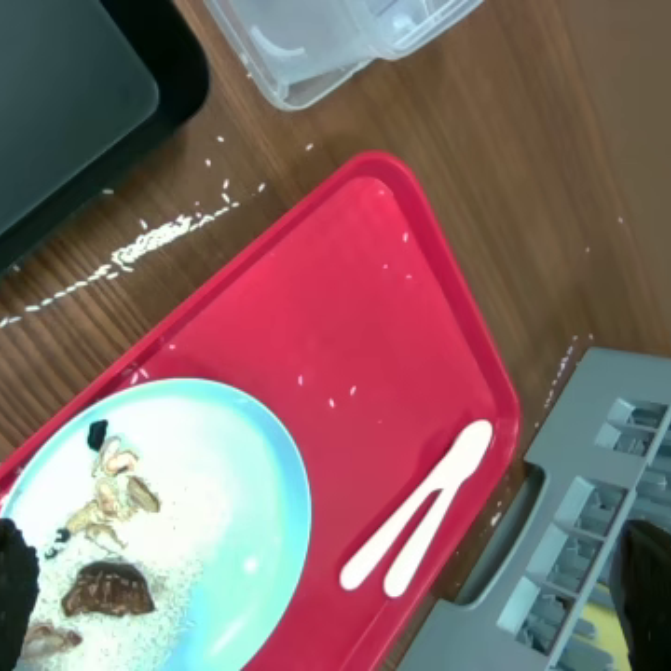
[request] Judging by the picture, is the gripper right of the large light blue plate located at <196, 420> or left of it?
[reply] Right.
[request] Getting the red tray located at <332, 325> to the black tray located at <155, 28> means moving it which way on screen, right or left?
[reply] Left.
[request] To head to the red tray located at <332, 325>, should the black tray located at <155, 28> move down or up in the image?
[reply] Down.
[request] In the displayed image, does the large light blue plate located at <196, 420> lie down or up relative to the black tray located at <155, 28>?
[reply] Down.
